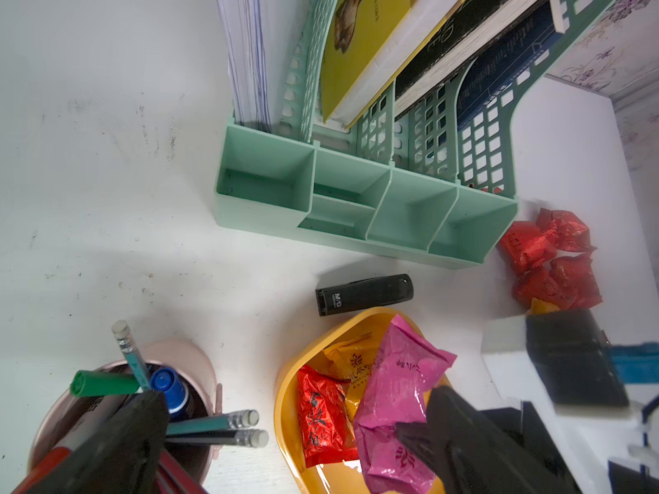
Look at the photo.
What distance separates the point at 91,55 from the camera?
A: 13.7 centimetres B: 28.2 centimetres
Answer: B
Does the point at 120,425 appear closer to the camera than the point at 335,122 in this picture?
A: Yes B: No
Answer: A
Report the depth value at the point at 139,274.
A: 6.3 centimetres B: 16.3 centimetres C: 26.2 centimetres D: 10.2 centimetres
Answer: C
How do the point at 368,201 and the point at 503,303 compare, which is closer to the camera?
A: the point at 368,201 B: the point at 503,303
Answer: A
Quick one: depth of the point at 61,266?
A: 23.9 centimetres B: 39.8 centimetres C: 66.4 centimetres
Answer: A
